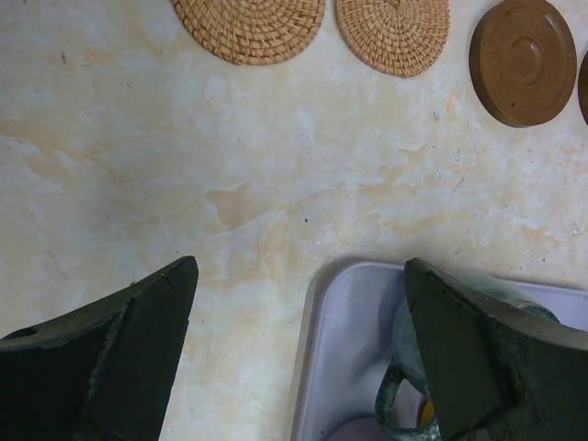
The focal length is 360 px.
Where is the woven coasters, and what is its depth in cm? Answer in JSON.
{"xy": [248, 28], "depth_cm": 23.7}
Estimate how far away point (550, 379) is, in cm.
6.2
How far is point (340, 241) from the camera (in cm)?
27.0
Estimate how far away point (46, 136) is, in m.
0.210
